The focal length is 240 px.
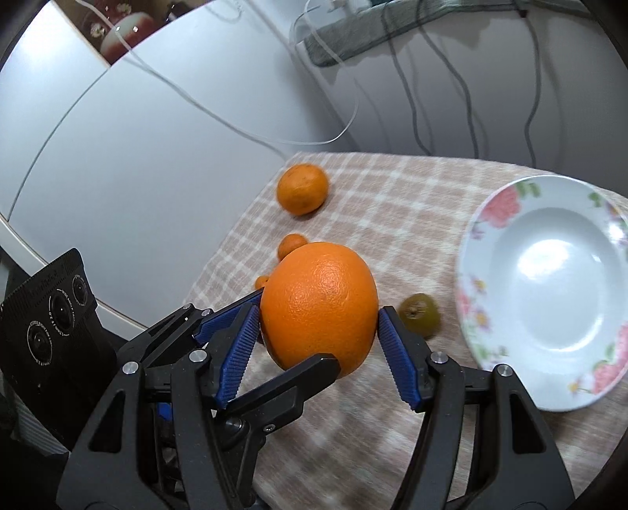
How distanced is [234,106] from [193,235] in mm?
251

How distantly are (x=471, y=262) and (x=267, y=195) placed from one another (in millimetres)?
361

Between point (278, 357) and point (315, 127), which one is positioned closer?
point (278, 357)

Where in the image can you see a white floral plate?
[544,314]

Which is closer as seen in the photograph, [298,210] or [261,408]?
[261,408]

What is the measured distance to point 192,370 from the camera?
65 millimetres

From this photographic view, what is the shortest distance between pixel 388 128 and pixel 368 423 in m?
0.535

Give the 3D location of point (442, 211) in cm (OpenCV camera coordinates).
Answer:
(12.6, -3.6, 21.6)

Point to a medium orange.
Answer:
[302, 188]

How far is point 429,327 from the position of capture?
0.494 feet

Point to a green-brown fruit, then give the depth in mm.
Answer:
[419,314], 151 mm

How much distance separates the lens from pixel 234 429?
6.2 cm

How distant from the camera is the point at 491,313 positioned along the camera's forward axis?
127 mm

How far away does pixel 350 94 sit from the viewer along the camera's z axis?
17.66 inches

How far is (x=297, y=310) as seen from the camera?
4.05 inches

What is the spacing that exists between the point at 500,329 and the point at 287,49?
1.946ft

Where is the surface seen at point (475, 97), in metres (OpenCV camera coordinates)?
(0.267, -0.252, 0.280)

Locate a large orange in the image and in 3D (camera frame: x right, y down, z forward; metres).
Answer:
(318, 301), at (0.001, 0.023, 0.102)

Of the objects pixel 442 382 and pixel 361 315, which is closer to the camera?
pixel 442 382

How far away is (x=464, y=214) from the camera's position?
19.9 centimetres

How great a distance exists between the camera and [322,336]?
0.323 ft
